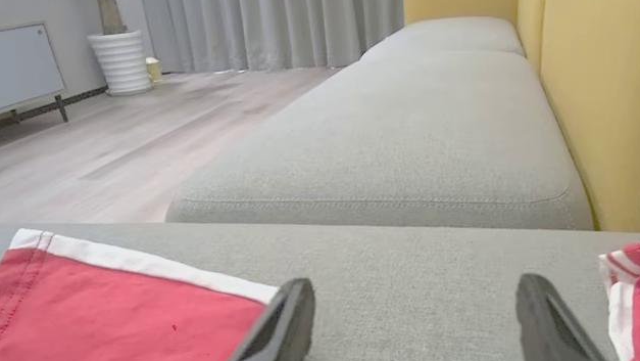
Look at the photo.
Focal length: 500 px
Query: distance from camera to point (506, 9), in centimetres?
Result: 262.4 centimetres
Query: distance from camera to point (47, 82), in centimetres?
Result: 288.6 centimetres
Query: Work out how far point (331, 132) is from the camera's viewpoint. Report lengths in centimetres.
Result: 77.5 centimetres
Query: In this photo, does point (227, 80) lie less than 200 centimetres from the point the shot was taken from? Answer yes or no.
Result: no
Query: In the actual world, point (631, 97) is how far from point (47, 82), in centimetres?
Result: 295.3 centimetres
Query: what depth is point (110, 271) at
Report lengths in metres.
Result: 0.271 metres
